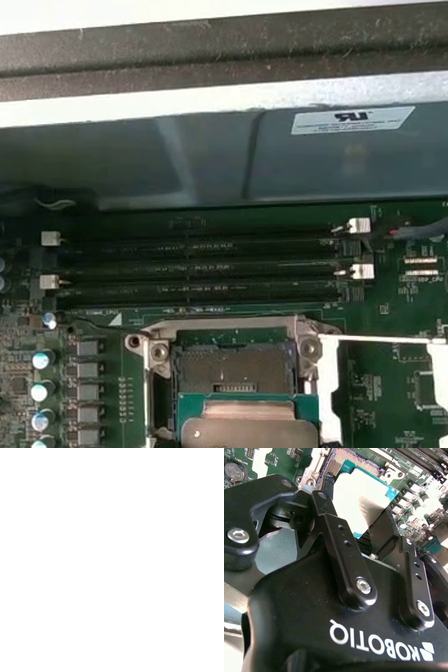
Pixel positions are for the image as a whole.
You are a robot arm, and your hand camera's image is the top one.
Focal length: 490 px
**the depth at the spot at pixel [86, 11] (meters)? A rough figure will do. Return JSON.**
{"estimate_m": 0.27}

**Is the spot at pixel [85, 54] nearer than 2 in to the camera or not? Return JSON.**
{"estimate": false}

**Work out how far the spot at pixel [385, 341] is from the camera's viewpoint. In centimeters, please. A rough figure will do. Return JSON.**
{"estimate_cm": 23}

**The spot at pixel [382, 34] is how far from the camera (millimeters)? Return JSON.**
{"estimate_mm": 91}

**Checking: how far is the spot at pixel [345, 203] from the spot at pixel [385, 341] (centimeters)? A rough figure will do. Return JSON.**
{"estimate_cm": 7}

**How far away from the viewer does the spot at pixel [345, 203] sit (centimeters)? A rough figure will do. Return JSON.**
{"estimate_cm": 24}

